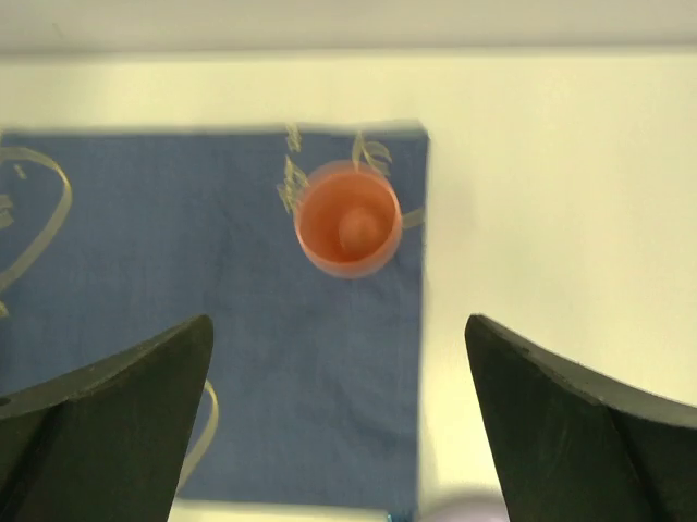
Input: At what distance from the camera does pixel (485, 344) appear?
Output: Roughly 13.2 cm.
Input: At what distance from the camera does pixel (45, 290) appear?
Output: Roughly 49.6 cm.
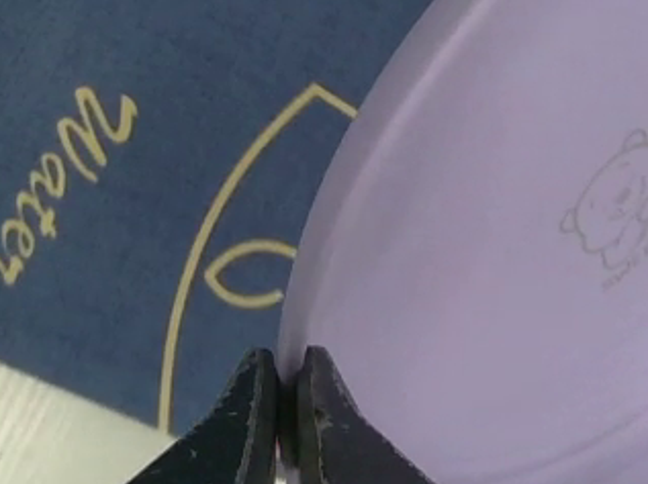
Input: At what distance from the camera does pixel (262, 166) appear?
Output: Roughly 32.7 cm.
Input: At what distance from the camera does pixel (260, 45) appear?
Output: Roughly 32.2 cm.
